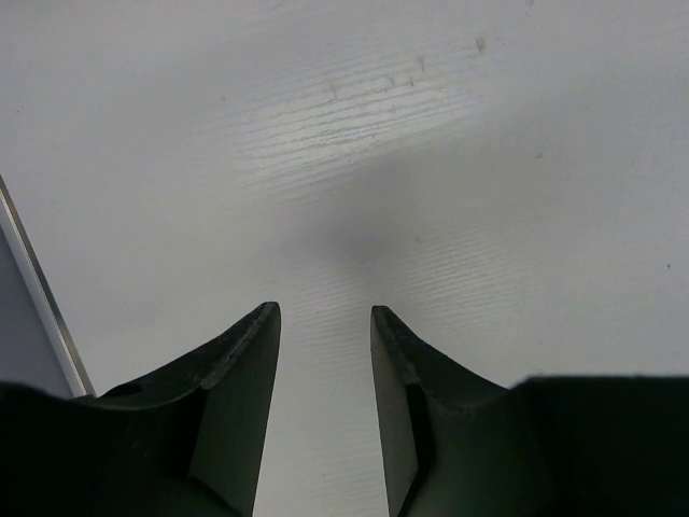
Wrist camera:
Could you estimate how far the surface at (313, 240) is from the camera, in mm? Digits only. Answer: 236
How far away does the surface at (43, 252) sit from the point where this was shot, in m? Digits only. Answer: 0.253
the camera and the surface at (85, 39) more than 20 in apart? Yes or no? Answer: no
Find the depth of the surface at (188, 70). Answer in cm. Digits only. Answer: 22.0
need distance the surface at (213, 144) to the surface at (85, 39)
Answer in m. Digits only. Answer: 0.086
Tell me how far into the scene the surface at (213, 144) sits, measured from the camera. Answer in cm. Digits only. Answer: 22.8
